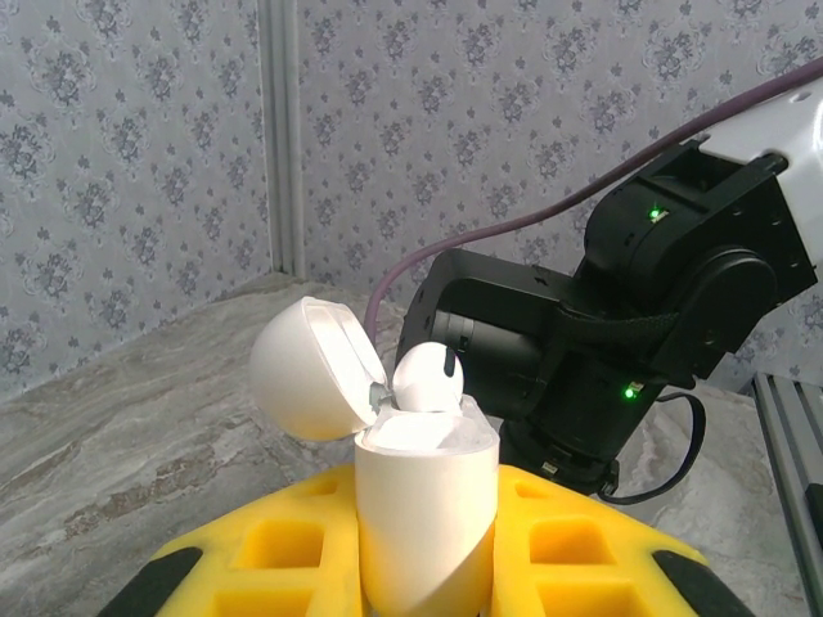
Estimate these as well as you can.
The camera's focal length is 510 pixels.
Measured from the camera, the lid near 302,373 is 6.7 centimeters away.
The physical width of the lid near 302,373 comes out to 2.1 centimeters.
The camera sees the charging case near 425,514 at a depth of 6.5 centimeters.
